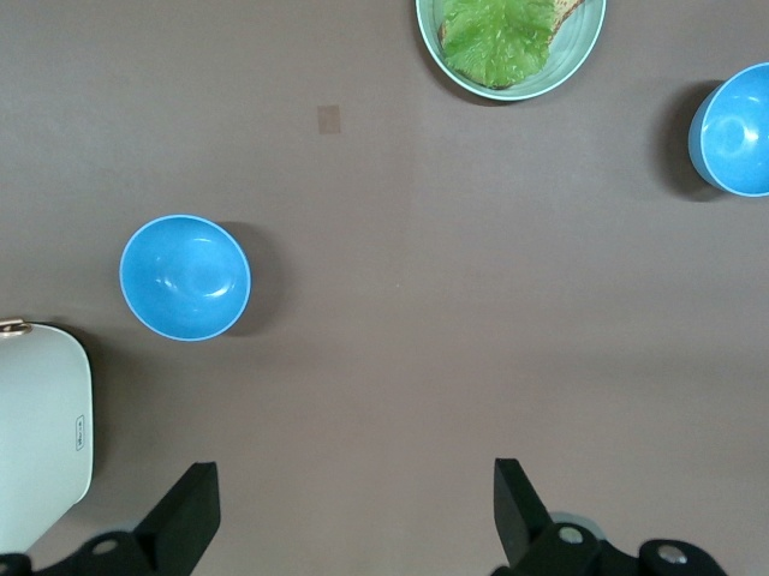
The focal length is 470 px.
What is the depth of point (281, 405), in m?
0.572
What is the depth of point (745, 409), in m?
0.598
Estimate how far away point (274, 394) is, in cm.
56.9
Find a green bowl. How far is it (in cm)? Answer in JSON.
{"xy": [574, 39], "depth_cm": 49.3}
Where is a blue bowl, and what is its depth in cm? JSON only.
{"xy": [185, 275], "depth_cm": 52.9}
